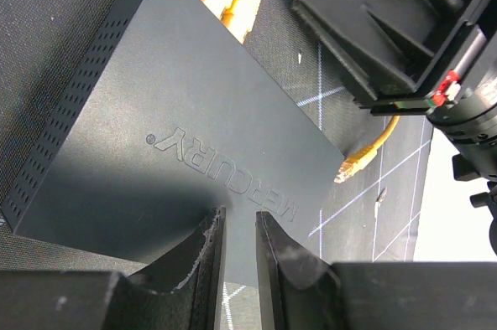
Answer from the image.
Operator: Does a push to the right in the image carry the yellow connector seen at (x=239, y=18) toward or away from the small connector seen at (x=358, y=160)?
Robot: toward
Operator: Listing them right to left as the camera sees them, which should I name first, the yellow connector seen at (x=239, y=18) or the small connector seen at (x=358, y=160)?
Robot: the small connector
Operator: If you pan a magnifier downward starting at the photo's top edge, which of the yellow connector seen at (x=239, y=18) or the small connector seen at (x=358, y=160) does it pass over first?
Robot: the yellow connector
